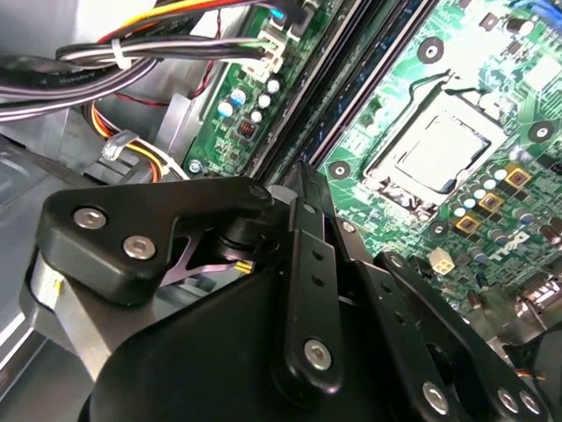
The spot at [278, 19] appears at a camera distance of 15.3cm.
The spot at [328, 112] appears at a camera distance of 18.0cm.
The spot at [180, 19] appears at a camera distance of 12.3cm.
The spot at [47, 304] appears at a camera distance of 7.6cm.
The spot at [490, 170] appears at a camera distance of 19.3cm.
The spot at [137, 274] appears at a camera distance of 6.7cm.
